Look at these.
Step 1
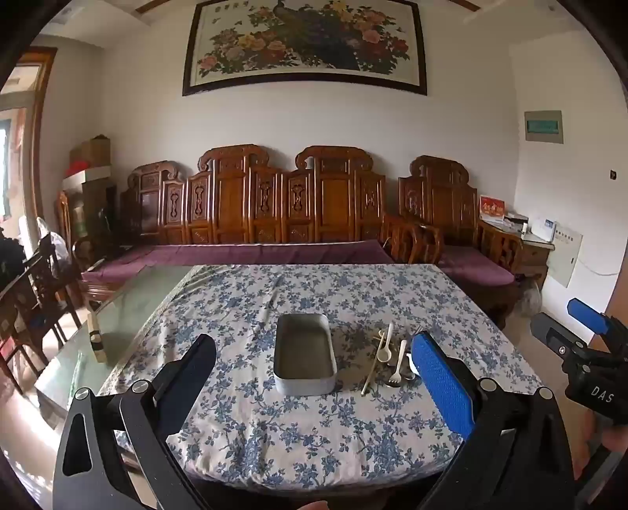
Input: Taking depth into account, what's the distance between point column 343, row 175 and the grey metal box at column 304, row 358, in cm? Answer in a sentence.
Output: It comes to 131.9 centimeters.
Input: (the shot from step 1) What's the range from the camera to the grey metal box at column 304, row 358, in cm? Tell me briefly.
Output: Looks like 51.9 centimeters.
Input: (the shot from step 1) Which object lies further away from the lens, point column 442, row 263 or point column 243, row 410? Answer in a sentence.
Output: That's point column 442, row 263.
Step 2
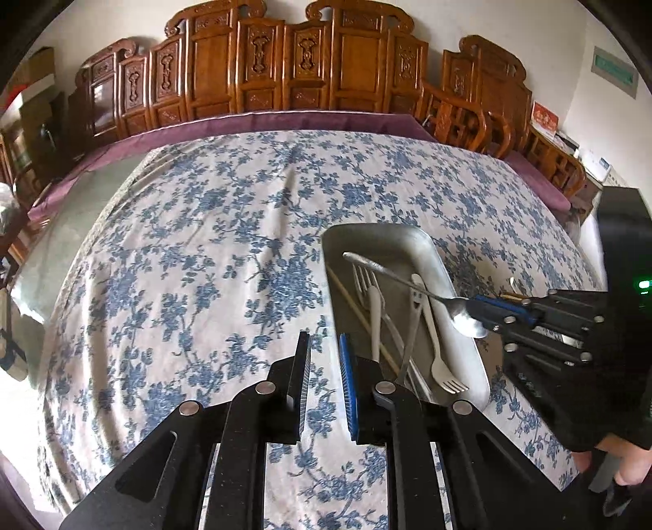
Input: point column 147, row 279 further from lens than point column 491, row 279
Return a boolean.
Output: false
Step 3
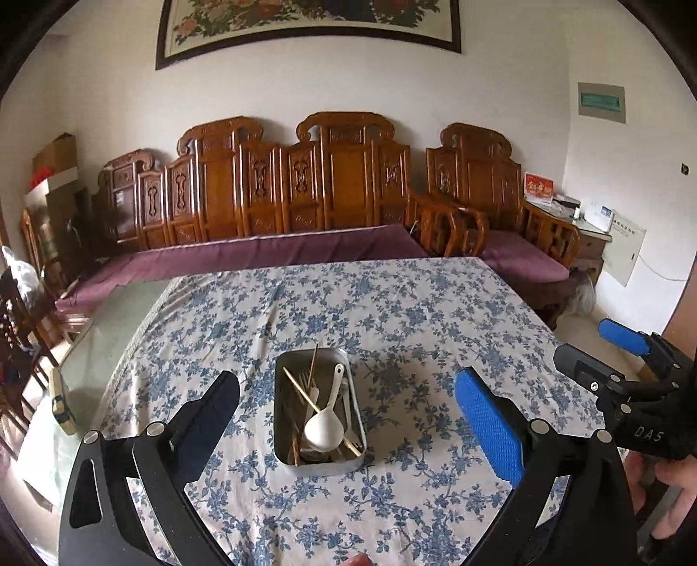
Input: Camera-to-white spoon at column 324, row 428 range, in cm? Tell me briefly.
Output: Close to 33.6 centimeters.
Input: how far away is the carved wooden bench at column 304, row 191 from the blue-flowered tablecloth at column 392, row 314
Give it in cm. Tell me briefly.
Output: About 97.9 centimeters apart.
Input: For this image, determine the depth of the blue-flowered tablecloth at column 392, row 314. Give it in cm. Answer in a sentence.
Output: It's 62.5 centimeters away.
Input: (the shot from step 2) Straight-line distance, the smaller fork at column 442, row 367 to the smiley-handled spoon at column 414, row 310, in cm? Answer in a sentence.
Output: The distance is about 7.2 centimeters.
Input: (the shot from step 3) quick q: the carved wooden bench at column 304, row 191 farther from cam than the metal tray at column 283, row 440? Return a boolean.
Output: true
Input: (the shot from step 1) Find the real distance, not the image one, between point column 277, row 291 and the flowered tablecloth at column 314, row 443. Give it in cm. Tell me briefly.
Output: Roughly 53.3 centimeters.
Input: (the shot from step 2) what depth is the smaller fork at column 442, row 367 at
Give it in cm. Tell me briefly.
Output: 21.6 centimeters, roughly.
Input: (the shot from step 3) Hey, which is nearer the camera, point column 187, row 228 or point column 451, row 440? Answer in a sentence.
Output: That would be point column 451, row 440.
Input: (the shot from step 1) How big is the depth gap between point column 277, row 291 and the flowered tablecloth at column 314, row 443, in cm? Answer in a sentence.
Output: Point column 277, row 291 sits 47.2 centimeters further back.
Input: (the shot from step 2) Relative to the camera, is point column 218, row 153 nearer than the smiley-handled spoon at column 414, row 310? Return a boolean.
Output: false
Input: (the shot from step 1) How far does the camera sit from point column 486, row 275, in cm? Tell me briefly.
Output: Maybe 111.0 centimeters.
